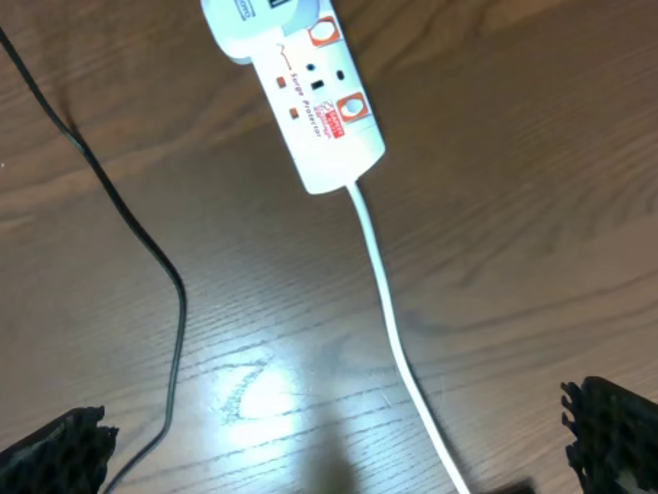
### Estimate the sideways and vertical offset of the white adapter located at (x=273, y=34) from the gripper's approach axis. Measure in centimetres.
left: 3.0 centimeters / up: 7.8 centimeters

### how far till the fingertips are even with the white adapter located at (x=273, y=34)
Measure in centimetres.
24.9 centimeters

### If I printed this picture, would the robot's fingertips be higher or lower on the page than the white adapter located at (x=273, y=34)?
lower

